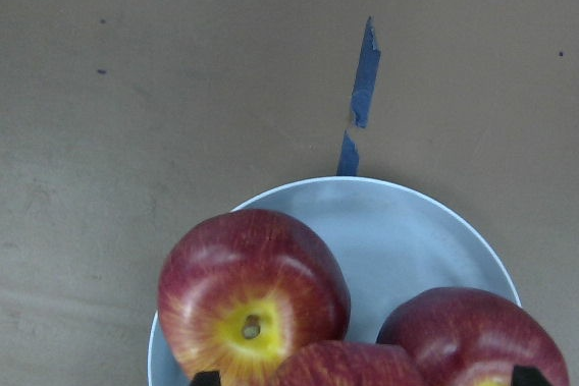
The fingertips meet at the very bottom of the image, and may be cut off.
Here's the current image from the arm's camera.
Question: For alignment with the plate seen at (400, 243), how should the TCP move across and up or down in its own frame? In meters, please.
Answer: 0.023 to the right, 0.034 up

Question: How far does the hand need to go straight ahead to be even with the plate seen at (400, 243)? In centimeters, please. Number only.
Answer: 7.9

